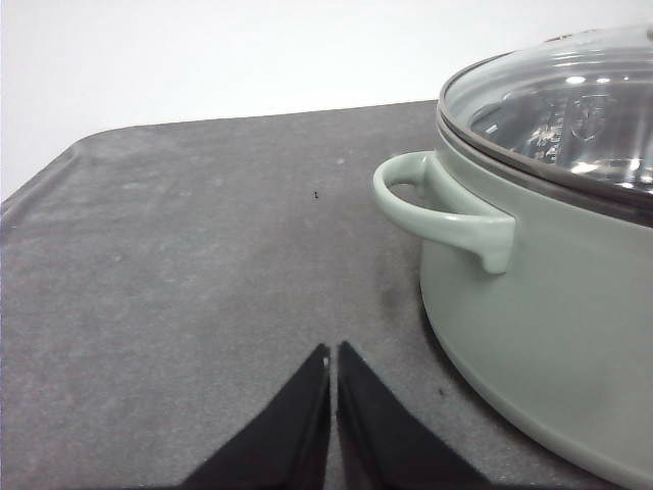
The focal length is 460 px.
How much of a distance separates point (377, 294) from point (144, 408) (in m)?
0.166

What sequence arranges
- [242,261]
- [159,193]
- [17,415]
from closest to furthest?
[17,415], [242,261], [159,193]

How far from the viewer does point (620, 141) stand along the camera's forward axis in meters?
0.316

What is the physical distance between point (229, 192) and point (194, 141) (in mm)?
199

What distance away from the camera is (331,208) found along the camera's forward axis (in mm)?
452

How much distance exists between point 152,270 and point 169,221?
8.5cm

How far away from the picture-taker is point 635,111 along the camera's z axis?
30.7 cm

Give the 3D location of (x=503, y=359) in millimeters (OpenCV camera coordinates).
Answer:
(73, 51, 207)

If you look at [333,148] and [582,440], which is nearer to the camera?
[582,440]

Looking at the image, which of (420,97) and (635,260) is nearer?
(635,260)

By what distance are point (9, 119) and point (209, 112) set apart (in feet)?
0.978

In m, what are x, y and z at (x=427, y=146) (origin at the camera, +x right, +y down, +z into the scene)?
(0.107, -0.120, 0.569)

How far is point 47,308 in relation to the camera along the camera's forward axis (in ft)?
1.148

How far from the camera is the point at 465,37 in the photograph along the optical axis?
674 millimetres

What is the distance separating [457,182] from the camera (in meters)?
0.197

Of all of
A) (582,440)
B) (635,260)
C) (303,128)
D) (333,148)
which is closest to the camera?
(635,260)

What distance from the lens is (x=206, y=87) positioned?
0.692 m

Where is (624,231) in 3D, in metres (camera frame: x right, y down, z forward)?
(0.086, -0.004, 0.141)

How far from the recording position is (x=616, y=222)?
0.142 metres

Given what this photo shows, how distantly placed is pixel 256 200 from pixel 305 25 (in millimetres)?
318

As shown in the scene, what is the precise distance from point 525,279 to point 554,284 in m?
0.011

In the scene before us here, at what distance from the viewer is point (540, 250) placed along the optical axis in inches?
6.54

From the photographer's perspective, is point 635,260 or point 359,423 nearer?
point 359,423
